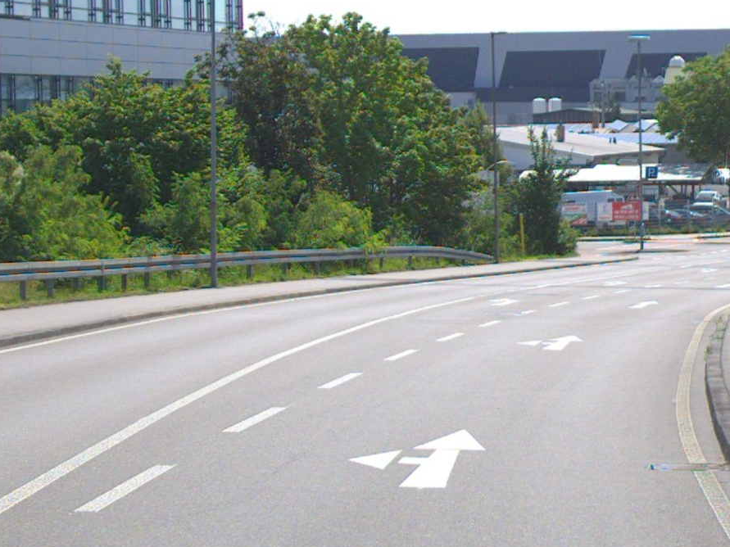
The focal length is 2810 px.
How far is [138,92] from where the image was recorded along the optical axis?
229 feet

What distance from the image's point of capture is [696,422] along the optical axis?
22.1 meters

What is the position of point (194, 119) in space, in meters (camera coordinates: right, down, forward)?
(-4.22, -3.79, 69.75)

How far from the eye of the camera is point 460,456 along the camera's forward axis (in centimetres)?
1855

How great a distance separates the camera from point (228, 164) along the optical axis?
71343 mm

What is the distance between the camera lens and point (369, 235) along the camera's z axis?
79.3 meters

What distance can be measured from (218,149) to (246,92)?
63.4 inches

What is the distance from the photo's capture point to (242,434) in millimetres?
20112

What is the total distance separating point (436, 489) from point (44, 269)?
3310cm

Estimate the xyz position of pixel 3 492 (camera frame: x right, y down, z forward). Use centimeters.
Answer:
(-201, 121, 1571)

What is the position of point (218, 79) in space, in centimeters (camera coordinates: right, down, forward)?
(-374, -494, 7174)

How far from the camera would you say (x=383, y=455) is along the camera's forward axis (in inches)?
727

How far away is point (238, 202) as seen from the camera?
70.0 meters

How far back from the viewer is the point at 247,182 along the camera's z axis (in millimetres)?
73043
